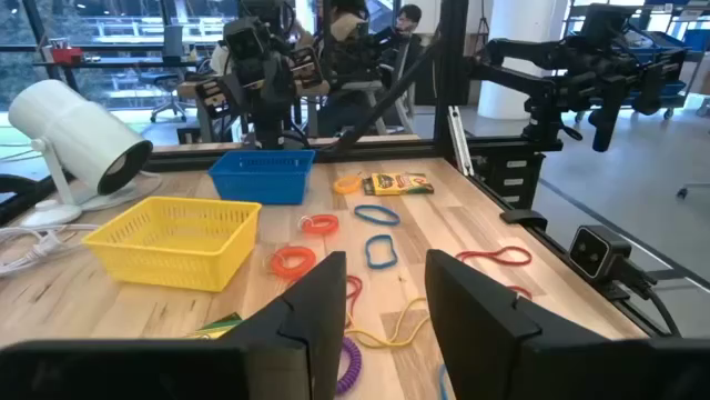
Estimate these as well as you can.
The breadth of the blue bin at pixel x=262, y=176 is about 0.15 m.
